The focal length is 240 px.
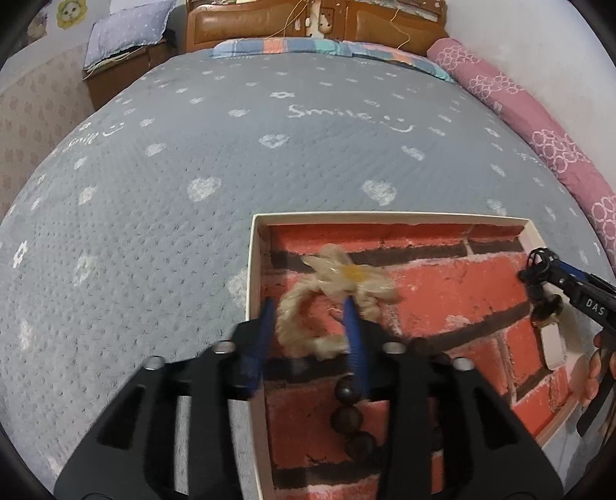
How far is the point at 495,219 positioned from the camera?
0.654ft

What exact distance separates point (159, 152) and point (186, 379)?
0.33 m

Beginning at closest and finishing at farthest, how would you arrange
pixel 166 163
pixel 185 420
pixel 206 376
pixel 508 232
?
1. pixel 206 376
2. pixel 185 420
3. pixel 508 232
4. pixel 166 163

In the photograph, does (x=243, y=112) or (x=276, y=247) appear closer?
(x=276, y=247)

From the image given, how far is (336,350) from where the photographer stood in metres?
0.13

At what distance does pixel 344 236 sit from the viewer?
0.19 metres

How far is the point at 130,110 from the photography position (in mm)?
408

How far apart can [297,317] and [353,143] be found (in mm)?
259

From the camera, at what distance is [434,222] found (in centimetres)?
19.4

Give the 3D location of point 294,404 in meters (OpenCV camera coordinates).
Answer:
(-0.008, 0.099, 0.123)

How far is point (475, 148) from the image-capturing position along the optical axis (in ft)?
1.23

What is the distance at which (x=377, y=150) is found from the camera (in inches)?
11.93

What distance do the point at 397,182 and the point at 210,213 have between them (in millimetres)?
211

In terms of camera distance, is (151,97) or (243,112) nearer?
(243,112)

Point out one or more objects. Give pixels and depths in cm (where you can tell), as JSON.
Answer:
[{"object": "rope bracelet", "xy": [308, 319]}, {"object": "box", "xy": [254, 269], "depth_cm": 15.0}]

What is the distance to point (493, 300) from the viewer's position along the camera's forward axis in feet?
0.57

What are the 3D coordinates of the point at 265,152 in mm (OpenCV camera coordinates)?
(-54, -116, 281)

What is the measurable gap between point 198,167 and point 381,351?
27.7 centimetres
